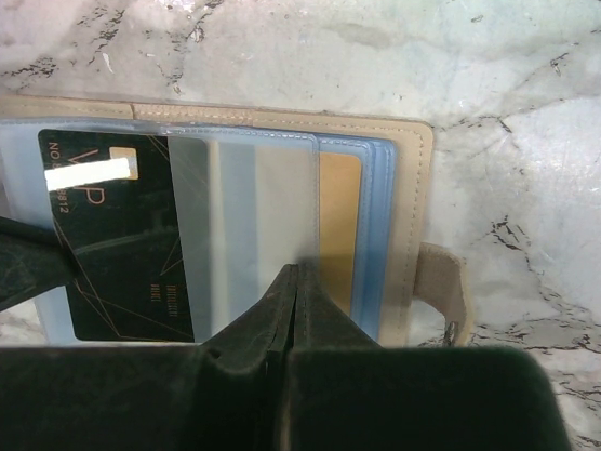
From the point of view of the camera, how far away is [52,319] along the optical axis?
173mm

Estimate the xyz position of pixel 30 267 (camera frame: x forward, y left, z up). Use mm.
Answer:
(150, 93, -15)

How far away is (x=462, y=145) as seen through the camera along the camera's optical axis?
0.128 metres

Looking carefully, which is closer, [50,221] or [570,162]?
[570,162]

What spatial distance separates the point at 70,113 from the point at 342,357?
16.3 centimetres

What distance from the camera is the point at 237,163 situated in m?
0.140

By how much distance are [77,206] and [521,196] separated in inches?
5.86

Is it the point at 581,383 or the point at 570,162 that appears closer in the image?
the point at 570,162

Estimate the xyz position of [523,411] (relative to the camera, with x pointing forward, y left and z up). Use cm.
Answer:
(3.0, -1.6, -1.4)

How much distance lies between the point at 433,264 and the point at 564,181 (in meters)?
0.047

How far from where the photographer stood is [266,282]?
0.158 meters

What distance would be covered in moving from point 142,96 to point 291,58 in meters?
0.057

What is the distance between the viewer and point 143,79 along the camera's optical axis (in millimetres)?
148

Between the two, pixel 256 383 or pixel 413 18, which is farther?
pixel 413 18

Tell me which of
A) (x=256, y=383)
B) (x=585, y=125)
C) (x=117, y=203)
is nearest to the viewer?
(x=256, y=383)

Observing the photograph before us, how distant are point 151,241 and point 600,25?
15.3 cm

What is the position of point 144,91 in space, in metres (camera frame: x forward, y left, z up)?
(0.149, 0.055, 0.047)

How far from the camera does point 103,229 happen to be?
0.154 meters

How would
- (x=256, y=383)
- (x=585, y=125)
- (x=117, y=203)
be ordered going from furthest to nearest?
(x=117, y=203)
(x=585, y=125)
(x=256, y=383)

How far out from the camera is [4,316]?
8.68 inches

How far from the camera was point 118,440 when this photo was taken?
3.0 cm

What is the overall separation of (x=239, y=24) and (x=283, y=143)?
39mm

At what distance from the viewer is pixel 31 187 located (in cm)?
15.2
